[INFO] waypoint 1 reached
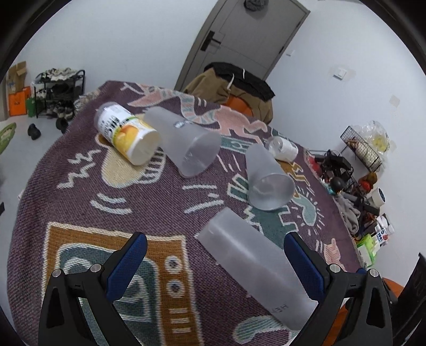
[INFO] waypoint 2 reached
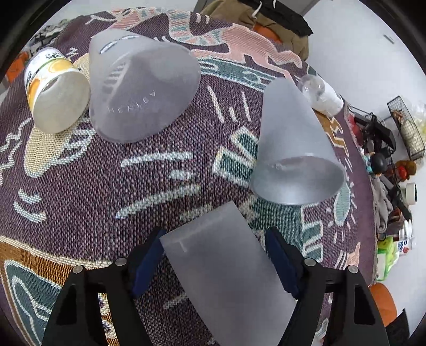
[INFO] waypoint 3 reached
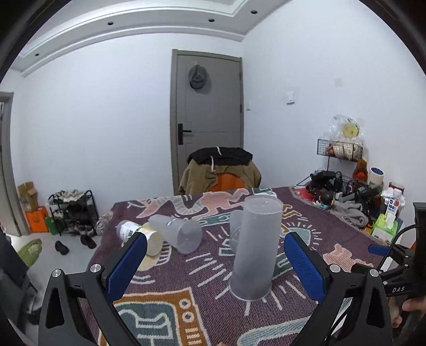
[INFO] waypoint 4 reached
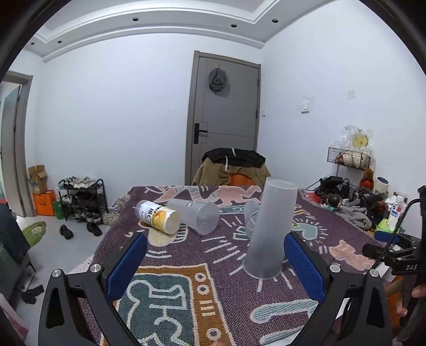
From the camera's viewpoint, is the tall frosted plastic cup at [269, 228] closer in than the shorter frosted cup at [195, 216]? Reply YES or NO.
YES
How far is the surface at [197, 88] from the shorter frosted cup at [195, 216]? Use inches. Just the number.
67.3
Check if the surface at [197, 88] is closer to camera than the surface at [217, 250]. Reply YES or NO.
NO
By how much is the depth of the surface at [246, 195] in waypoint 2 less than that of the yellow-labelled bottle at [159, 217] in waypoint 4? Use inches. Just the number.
8.8
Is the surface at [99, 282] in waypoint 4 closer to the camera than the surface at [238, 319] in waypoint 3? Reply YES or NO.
YES
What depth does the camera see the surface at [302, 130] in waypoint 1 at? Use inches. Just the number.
42.8
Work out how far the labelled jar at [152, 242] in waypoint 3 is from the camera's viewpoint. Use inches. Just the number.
13.7
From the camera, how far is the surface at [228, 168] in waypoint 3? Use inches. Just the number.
49.3
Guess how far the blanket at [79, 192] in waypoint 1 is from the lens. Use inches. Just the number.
6.5
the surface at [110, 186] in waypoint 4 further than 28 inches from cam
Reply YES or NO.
YES
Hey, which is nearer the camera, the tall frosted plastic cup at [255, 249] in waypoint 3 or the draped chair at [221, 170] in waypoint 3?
tall frosted plastic cup
